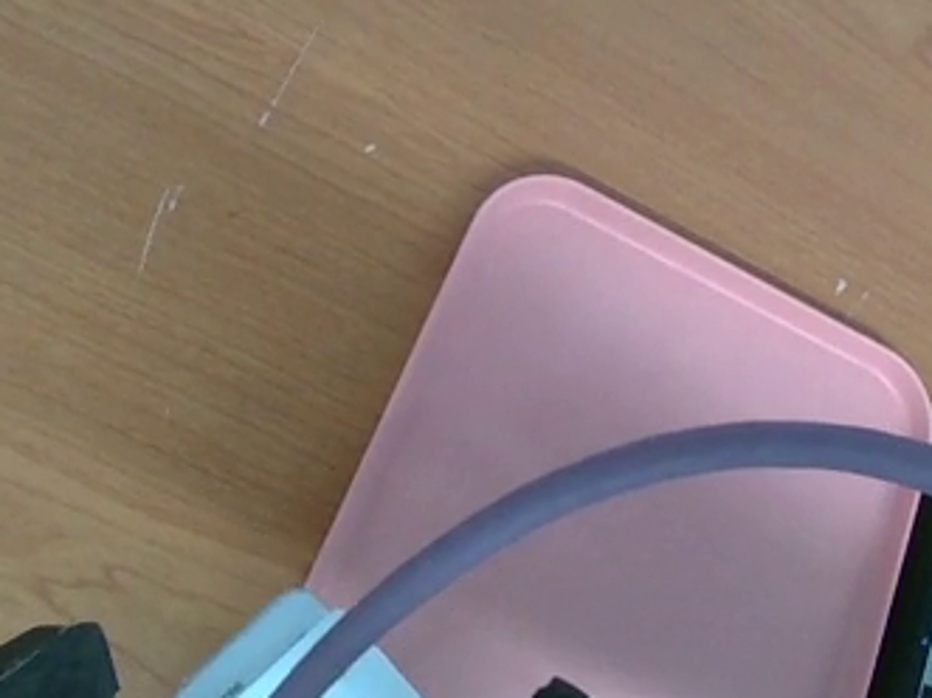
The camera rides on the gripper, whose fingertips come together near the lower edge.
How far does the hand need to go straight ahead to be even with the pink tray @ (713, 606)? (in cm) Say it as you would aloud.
Twenty-seven centimetres
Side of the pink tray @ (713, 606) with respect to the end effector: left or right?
Right
